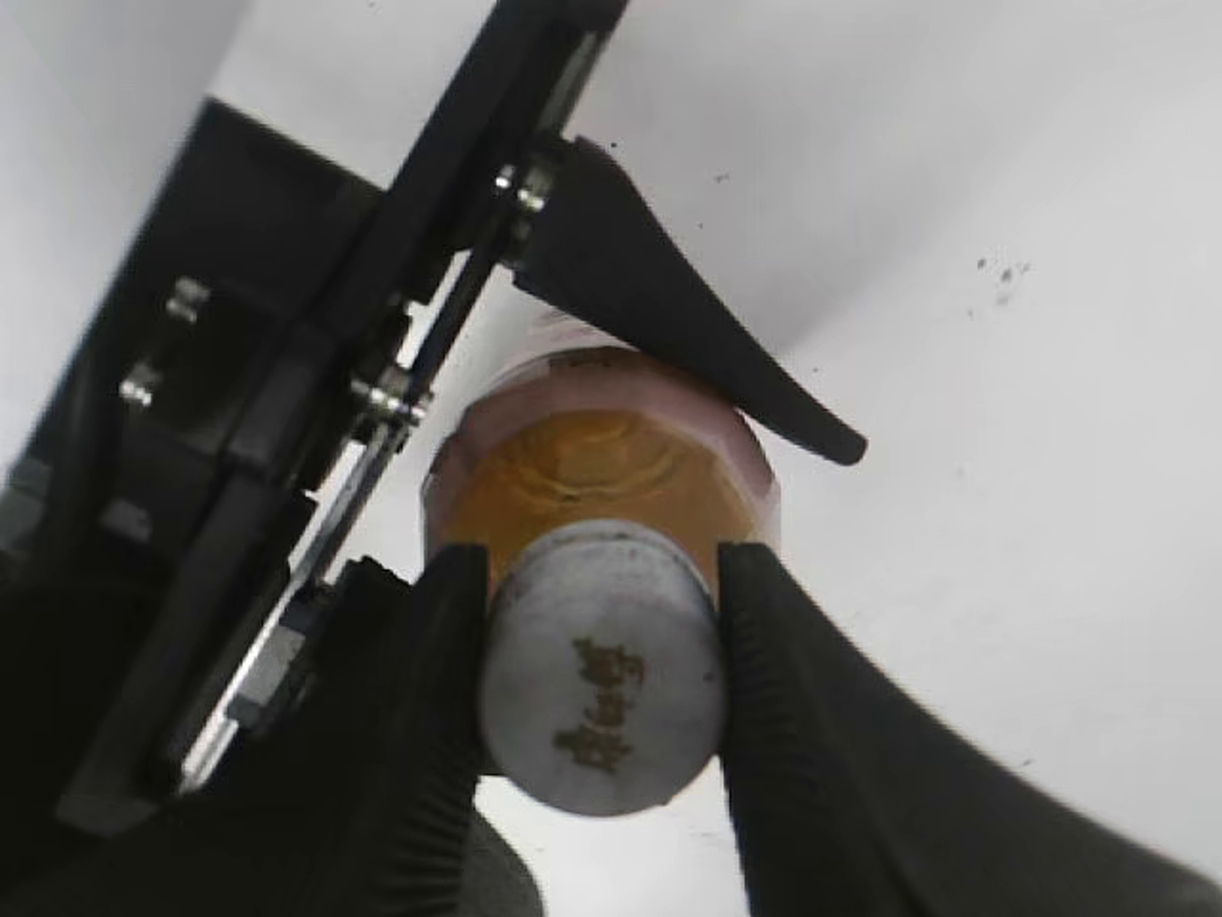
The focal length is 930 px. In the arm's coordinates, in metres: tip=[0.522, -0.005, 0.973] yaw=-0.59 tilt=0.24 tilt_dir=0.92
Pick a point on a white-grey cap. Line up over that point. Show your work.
White-grey cap: at (602, 669)
Where the gripper would land: (606, 619)
Offset right in the image ≈ -0.001 m
Offset up in the image ≈ 0.003 m
Image right, in the arm's axes = (cos(yaw), sin(yaw)) = (cos(-0.59), sin(-0.59)) = (0.831, -0.556)
Image up, in the arm's axes = (-sin(yaw), cos(yaw)) = (0.556, 0.831)
Move = offset right × image right + offset up × image up = -0.001 × (0.831, -0.556) + 0.003 × (0.556, 0.831) = (0.001, 0.003) m
Target = tip + move = (0.522, -0.005) + (0.001, 0.003) = (0.523, -0.002) m
Distance to move = √(0.001² + 0.003²) = 0.003 m
Lined up already (within 0.02 m)? 0.003 < 0.02, so yes
